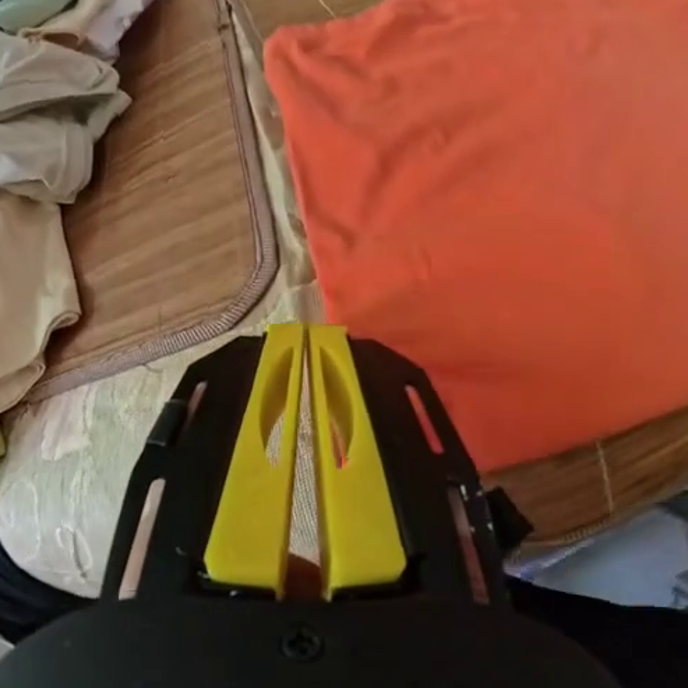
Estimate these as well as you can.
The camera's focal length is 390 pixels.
- range to the surface at x=355, y=244: 10 inches
- distance camera to the surface at x=0, y=109: 11 inches
- depth of the surface at x=35, y=48: 11 inches
- the surface at x=328, y=21 distance to camera: 14 inches
- range to the surface at x=147, y=415: 10 inches
